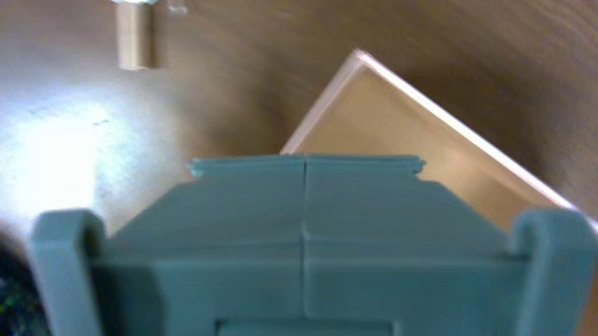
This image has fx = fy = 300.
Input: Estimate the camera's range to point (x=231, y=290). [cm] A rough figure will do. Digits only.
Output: 6
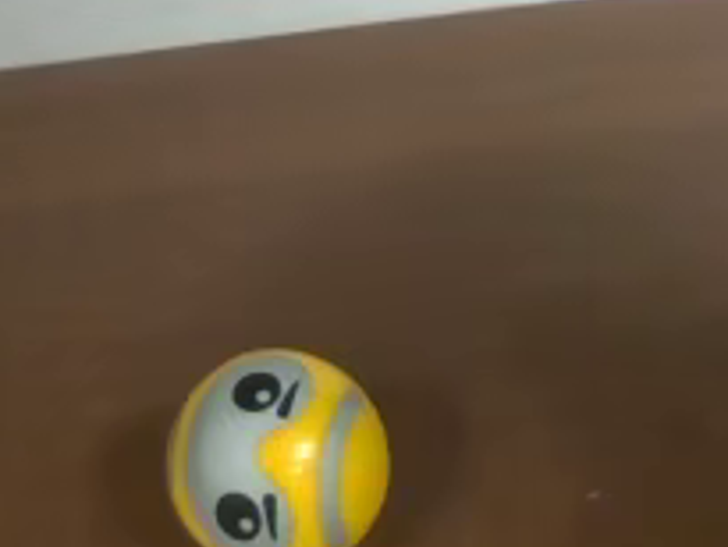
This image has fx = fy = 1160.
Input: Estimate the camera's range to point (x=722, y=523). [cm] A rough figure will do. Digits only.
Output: 32
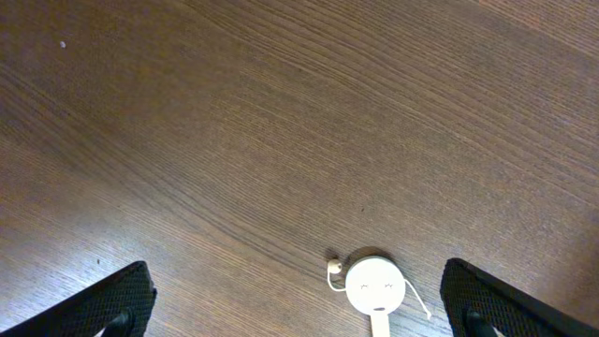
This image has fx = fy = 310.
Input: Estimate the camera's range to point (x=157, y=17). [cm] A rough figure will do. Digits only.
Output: 26
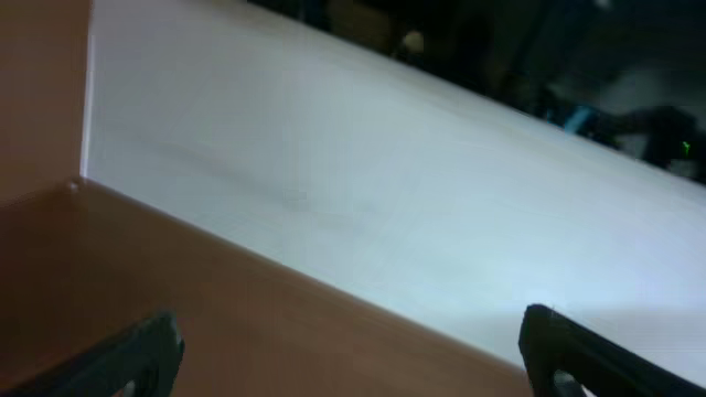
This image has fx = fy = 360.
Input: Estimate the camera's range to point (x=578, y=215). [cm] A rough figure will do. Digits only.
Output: 56
